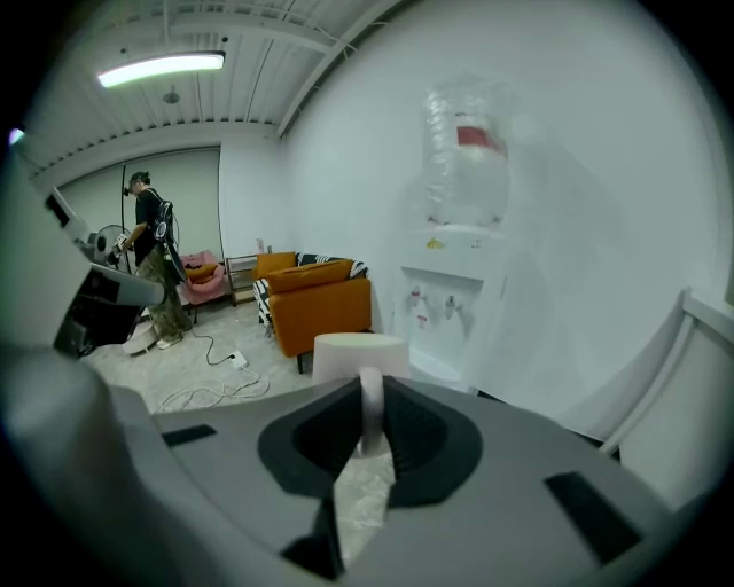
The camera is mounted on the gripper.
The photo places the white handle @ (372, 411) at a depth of 10.1 cm.
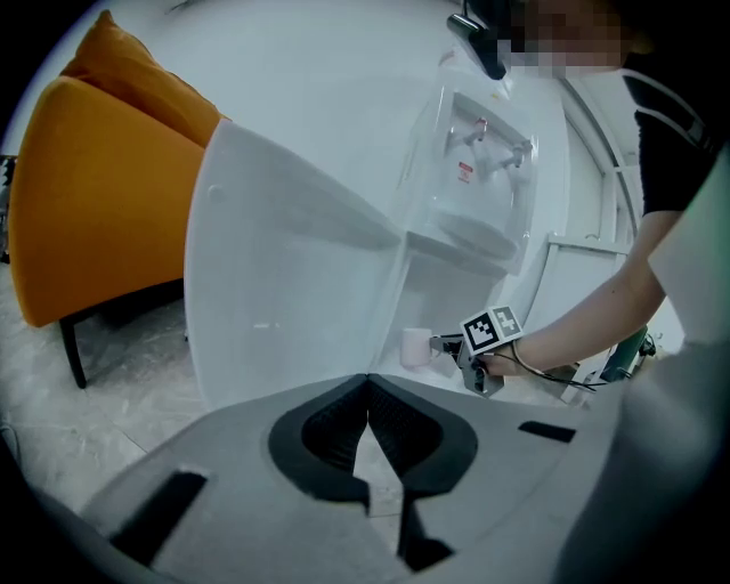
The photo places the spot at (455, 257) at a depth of 33.0 cm.
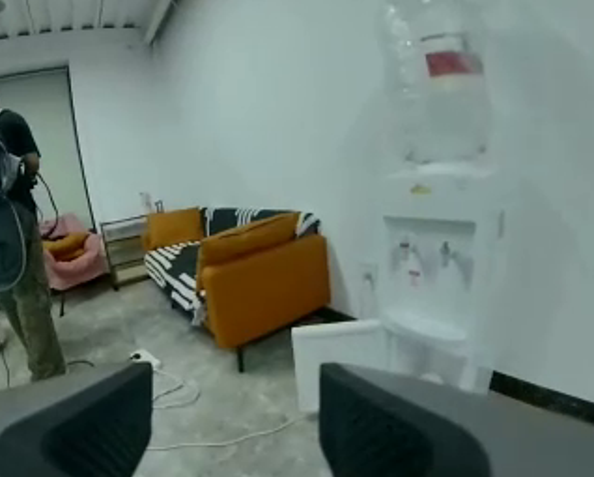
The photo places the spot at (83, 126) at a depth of 237.5 cm.
